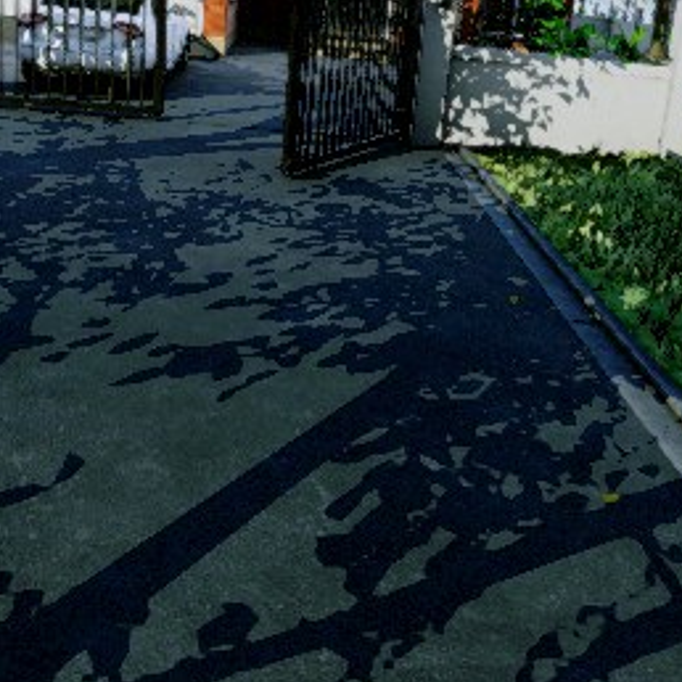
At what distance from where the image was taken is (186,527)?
10.8 ft

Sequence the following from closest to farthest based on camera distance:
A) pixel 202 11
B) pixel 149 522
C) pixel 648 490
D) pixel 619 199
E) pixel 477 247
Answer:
pixel 149 522, pixel 648 490, pixel 477 247, pixel 619 199, pixel 202 11

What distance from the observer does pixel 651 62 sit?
27.4m

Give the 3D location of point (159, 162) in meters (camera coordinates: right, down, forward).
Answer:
(-1.67, -1.75, 8.16)

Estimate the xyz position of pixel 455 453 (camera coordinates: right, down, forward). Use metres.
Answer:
(0.52, 0.46, 3.80)

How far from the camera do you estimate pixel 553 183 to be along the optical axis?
895 cm

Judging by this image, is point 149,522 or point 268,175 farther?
point 268,175

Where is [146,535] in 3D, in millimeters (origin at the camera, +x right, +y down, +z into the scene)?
(-639, 629, 3235)

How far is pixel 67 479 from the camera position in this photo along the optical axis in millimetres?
3508

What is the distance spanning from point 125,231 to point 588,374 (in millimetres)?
3421

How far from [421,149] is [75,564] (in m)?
7.72

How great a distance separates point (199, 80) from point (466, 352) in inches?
393

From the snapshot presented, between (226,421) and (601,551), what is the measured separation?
1683mm

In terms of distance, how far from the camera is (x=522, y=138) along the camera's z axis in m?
10.3

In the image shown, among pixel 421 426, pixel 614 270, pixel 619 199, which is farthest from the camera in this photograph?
pixel 619 199

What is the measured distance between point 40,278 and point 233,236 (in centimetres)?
145

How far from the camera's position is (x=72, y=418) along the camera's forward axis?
390cm

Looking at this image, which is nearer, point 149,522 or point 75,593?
point 75,593

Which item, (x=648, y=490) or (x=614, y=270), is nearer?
(x=648, y=490)

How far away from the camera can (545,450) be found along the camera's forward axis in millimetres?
3863

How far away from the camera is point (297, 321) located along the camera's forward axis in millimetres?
4989

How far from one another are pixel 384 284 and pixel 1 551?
9.98 ft

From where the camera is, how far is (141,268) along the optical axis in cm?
558
